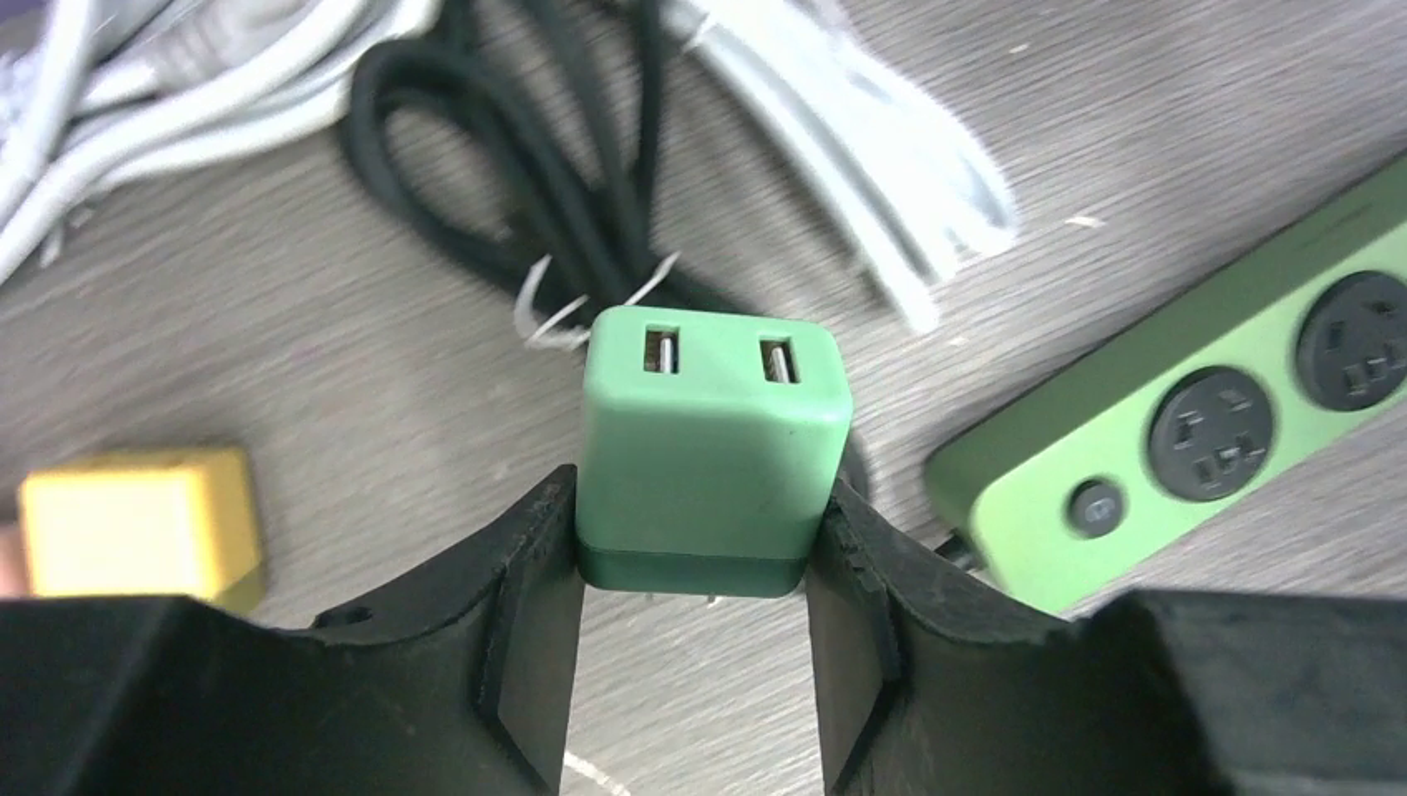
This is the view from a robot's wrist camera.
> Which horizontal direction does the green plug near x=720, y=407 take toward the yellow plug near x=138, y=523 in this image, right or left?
left
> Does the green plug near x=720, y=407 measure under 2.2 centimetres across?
nope
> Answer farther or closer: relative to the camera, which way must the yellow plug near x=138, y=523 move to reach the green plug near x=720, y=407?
closer
